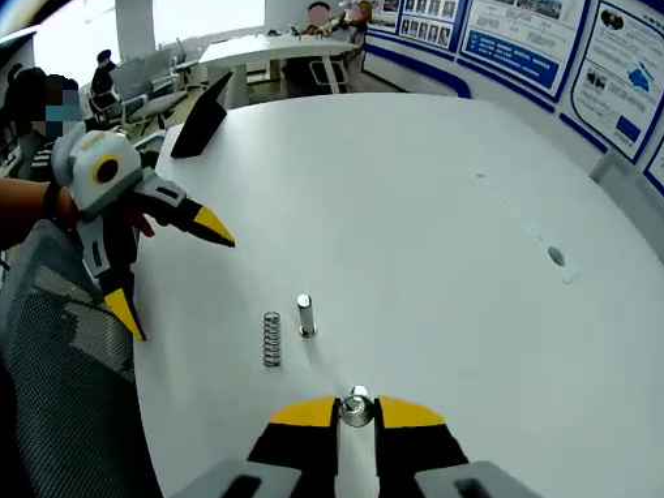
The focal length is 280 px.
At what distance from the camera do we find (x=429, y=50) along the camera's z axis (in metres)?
2.391

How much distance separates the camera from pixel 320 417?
0.080 meters

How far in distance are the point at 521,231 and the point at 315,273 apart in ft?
1.099

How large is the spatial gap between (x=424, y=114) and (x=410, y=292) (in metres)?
0.581

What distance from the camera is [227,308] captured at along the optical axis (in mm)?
270

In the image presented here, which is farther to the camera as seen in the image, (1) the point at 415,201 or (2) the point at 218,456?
(1) the point at 415,201

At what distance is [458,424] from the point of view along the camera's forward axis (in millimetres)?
193

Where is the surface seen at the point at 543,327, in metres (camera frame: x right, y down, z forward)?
(0.260, 0.095, 0.256)

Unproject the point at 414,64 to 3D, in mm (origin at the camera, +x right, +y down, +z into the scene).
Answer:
(938, -2306, 2722)

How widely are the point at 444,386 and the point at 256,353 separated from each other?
18.1 cm

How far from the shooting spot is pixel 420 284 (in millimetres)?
296

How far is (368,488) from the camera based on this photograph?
0.160 meters

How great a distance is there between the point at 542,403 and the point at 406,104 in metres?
0.764

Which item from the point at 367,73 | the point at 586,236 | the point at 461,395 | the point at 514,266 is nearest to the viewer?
the point at 461,395

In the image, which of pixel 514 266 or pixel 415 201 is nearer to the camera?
pixel 514 266

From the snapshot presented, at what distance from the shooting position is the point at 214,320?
26.0cm

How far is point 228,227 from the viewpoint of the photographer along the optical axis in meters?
0.345

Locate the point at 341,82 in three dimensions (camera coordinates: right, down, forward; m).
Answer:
(0.045, -1.447, 2.071)

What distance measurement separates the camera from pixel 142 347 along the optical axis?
0.232m

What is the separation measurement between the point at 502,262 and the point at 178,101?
7.507 ft

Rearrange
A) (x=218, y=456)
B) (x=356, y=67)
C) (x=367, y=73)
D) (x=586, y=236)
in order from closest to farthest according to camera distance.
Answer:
(x=218, y=456) → (x=586, y=236) → (x=356, y=67) → (x=367, y=73)

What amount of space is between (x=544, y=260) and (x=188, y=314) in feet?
1.607

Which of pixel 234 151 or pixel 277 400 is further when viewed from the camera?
pixel 234 151
